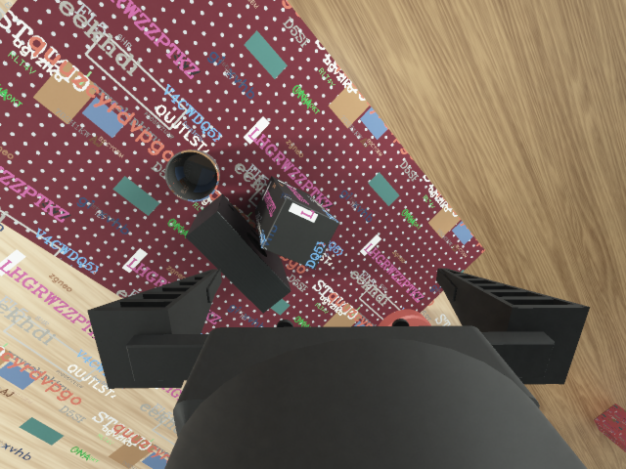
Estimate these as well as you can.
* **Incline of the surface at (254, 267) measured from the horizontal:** 0°
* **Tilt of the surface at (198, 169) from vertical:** 90°
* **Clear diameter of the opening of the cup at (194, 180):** 5 cm
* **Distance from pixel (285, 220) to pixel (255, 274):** 8 cm
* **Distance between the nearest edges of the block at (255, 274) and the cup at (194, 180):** 1 cm
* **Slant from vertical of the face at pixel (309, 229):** 90°
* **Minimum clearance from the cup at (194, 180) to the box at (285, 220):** 5 cm
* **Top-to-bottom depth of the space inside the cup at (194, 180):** 6 cm
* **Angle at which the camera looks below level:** 68°
